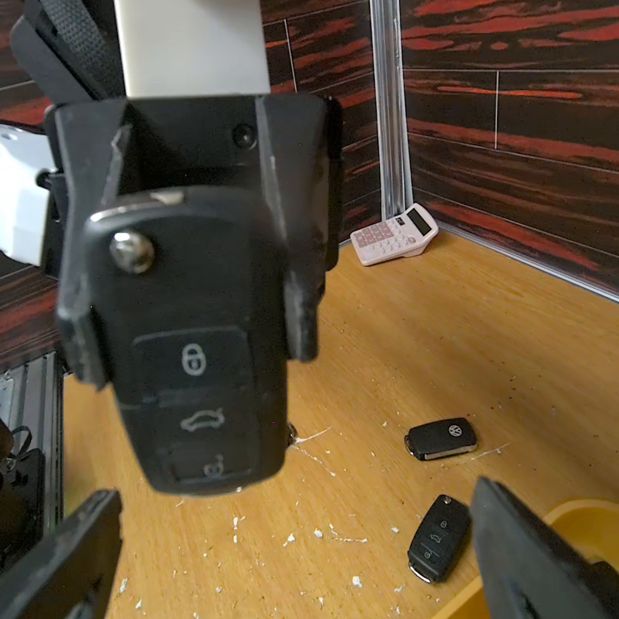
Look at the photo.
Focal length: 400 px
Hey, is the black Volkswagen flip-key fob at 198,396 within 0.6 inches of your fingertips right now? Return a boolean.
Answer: False
